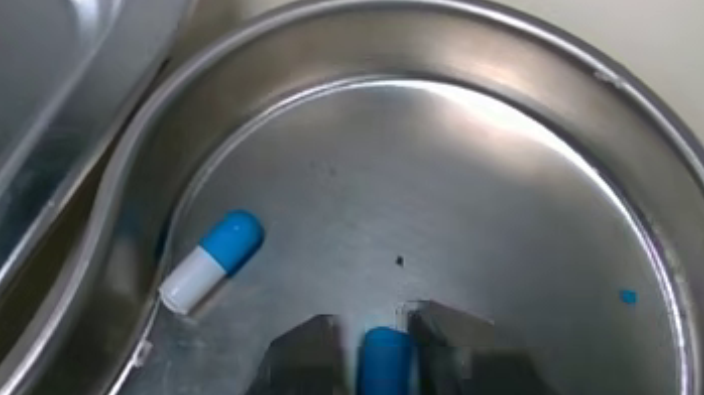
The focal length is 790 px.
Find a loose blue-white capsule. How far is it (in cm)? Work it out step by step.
Pixel: (214, 262)
Endpoints: (166, 307), (254, 218)
Size in the image = √((254 − 166)² + (307 − 218)²) = 125 px
Physical size ≈ 2.2 cm
Depth = focal length × physical size / size in the image = 790 × 2.2 / 125 = 13.9 cm
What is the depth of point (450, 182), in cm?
14.1
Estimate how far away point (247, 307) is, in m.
0.14
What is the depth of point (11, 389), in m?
0.12
